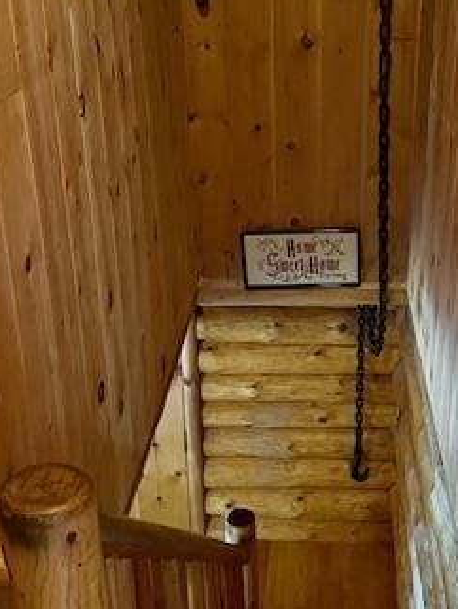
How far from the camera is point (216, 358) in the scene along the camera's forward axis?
4.13 m

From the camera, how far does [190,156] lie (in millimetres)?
3567

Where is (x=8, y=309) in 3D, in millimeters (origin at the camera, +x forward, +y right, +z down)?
(1532, -380, 8)

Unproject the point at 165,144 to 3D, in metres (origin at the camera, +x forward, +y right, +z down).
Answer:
(3.06, -0.22, -0.56)

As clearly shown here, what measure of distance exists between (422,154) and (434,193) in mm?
349

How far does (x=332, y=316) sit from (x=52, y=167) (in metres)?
2.40

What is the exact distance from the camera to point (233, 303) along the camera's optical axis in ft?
12.7

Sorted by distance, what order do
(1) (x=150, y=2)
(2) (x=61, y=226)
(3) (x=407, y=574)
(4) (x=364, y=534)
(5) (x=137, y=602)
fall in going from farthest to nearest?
(4) (x=364, y=534), (3) (x=407, y=574), (1) (x=150, y=2), (2) (x=61, y=226), (5) (x=137, y=602)

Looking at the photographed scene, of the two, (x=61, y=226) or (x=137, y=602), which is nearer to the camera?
(x=137, y=602)

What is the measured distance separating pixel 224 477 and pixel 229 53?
214 centimetres

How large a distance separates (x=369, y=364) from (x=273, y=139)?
47.3 inches

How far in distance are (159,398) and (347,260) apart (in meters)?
1.21

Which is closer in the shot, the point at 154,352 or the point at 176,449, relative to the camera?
the point at 154,352

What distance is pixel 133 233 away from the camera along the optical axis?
259 centimetres

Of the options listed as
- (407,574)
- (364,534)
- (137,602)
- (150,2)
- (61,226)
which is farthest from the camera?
(364,534)

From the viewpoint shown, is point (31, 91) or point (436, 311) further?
point (436, 311)

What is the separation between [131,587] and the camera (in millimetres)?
1508

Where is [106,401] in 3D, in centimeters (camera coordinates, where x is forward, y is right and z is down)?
(226, -31, 25)

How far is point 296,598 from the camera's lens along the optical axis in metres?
4.25

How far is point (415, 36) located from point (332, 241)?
932 millimetres

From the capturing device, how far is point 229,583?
8.71 feet

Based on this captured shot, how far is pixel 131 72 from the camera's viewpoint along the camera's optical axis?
2485mm

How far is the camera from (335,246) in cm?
376
